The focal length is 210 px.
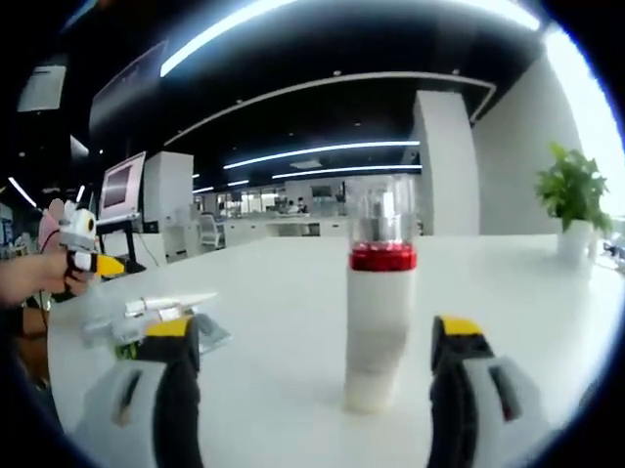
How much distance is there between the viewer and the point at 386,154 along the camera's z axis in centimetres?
444.9

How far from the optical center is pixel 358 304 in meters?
0.10

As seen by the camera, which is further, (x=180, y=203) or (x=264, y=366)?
(x=180, y=203)

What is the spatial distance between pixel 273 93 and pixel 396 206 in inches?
120.40

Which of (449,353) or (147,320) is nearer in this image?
(449,353)

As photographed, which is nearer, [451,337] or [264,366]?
[451,337]

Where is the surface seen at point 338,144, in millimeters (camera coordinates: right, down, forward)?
(584, -1988, 4236)

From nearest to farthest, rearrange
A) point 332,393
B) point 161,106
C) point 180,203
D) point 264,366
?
point 332,393 < point 264,366 < point 161,106 < point 180,203

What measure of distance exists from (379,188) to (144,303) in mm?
342

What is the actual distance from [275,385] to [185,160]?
519.1cm

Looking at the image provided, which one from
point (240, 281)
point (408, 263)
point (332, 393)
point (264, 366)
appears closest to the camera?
point (408, 263)

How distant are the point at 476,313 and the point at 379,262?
308mm

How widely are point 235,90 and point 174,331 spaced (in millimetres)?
3154

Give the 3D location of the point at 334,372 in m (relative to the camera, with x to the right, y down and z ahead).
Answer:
(0.023, 0.141, 0.174)

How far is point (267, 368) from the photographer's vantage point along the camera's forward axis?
179 millimetres

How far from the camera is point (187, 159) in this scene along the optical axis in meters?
4.02

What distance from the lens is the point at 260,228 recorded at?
2.81m

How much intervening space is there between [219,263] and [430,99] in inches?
131.07

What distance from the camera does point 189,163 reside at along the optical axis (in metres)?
4.09

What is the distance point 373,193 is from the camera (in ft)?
0.33

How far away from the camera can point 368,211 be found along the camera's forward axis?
4.00 inches

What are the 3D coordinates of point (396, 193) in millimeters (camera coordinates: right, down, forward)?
(43, -20, 98)

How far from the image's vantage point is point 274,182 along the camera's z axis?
4.76 metres
